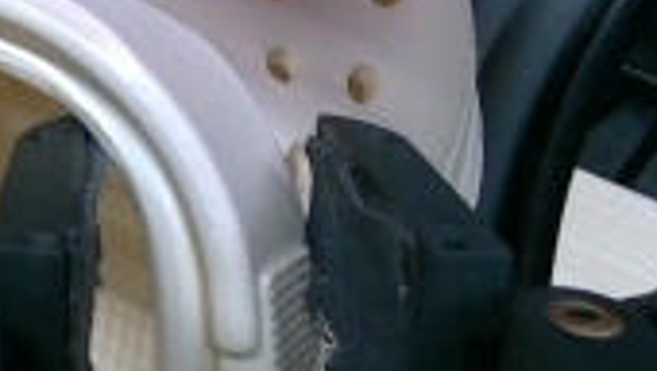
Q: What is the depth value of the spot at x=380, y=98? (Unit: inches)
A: ~6.2 inches
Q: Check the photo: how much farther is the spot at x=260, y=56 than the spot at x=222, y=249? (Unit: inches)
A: ~2.4 inches
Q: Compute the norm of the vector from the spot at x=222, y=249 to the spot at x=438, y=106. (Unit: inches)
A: ~3.7 inches
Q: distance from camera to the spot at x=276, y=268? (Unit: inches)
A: ~3.6 inches
